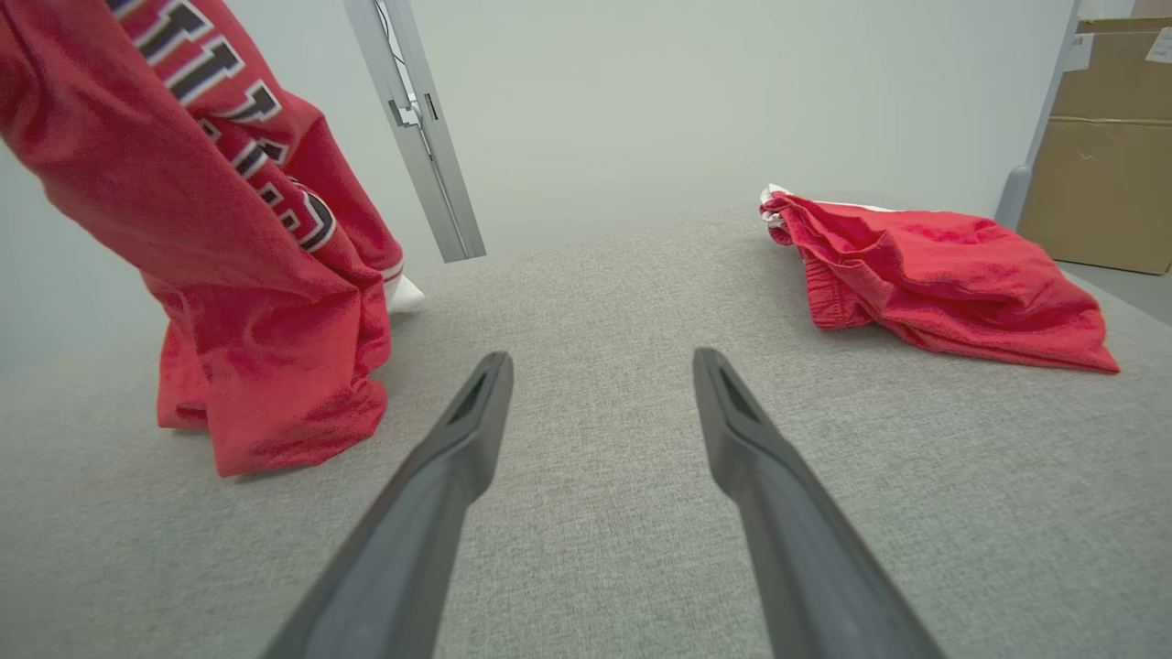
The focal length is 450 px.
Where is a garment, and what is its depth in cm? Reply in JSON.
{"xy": [189, 161], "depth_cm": 16.1}
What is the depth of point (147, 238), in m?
0.17
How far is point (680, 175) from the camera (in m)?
0.72
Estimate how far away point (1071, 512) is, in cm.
16.8
